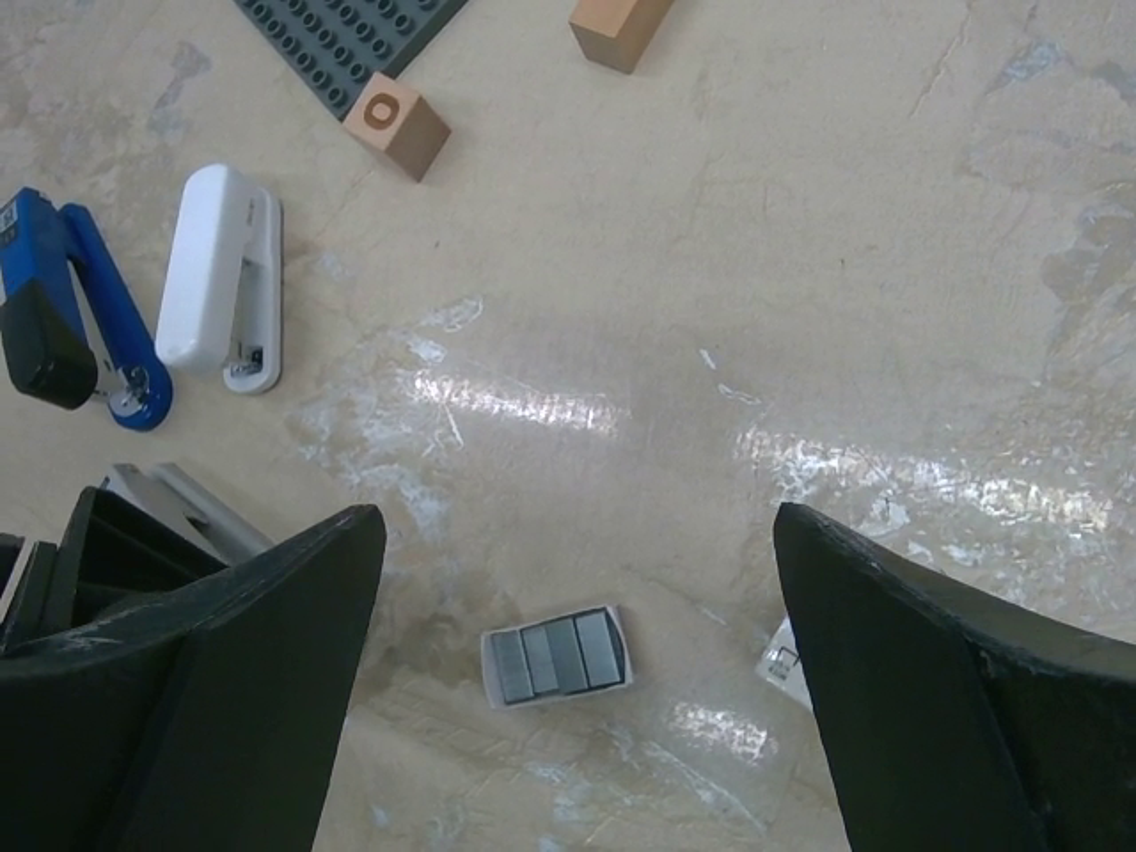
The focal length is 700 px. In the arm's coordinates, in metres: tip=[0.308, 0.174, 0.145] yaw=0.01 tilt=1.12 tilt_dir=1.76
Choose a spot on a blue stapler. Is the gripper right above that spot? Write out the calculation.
Blue stapler: pixel (77, 338)
Spot straight below the gripper: (692, 550)
Offset right in the picture ≈ -0.281 m
Offset up in the picture ≈ 0.101 m
Picture right, in the arm's axes = (cos(yaw), sin(yaw)) = (cos(0.01), sin(0.01)) = (1.000, 0.010)
Picture up, in the arm's axes = (-sin(yaw), cos(yaw)) = (-0.010, 1.000)
Move = offset right * picture right + offset up * picture up = -0.281 * (1.000, 0.010) + 0.101 * (-0.010, 1.000) = (-0.282, 0.098) m
Goal = tip + move = (0.308, 0.174) + (-0.282, 0.098) = (0.026, 0.272) m
Distance to move = sqrt((-0.282)^2 + 0.098^2) = 0.299 m
Lined up (within 0.02 m)? 0.299 >= 0.02, so no
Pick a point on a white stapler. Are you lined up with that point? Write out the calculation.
White stapler: pixel (219, 320)
Spot straight below the gripper: (692, 550)
Offset right in the picture ≈ -0.198 m
Offset up in the picture ≈ 0.101 m
Picture right, in the arm's axes = (cos(yaw), sin(yaw)) = (cos(0.01), sin(0.01)) = (1.000, 0.010)
Picture up, in the arm's axes = (-sin(yaw), cos(yaw)) = (-0.010, 1.000)
Move = offset right * picture right + offset up * picture up = -0.198 * (1.000, 0.010) + 0.101 * (-0.010, 1.000) = (-0.199, 0.099) m
Goal = tip + move = (0.308, 0.174) + (-0.199, 0.099) = (0.109, 0.273) m
Distance to move = sqrt((-0.199)^2 + 0.099^2) = 0.222 m
Lined up (within 0.02 m)? 0.222 >= 0.02, so no
